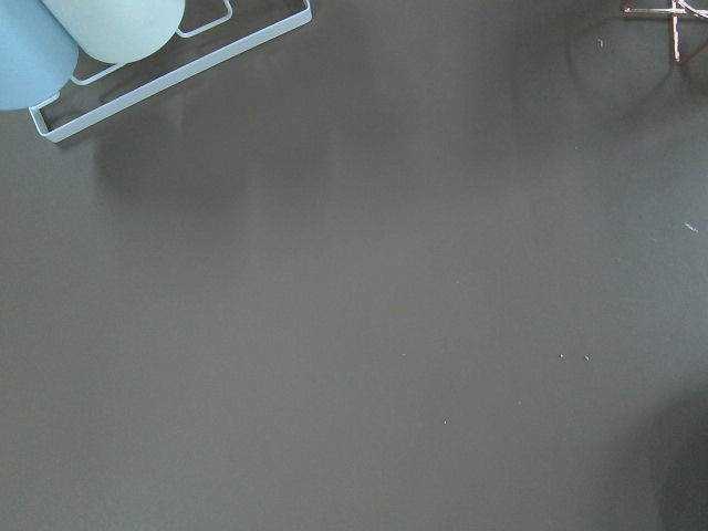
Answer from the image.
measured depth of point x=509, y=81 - 36cm
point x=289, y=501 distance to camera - 32cm
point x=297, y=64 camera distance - 36cm
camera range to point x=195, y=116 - 36cm
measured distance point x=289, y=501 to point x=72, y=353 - 17cm
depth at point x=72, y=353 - 34cm
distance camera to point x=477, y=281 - 34cm
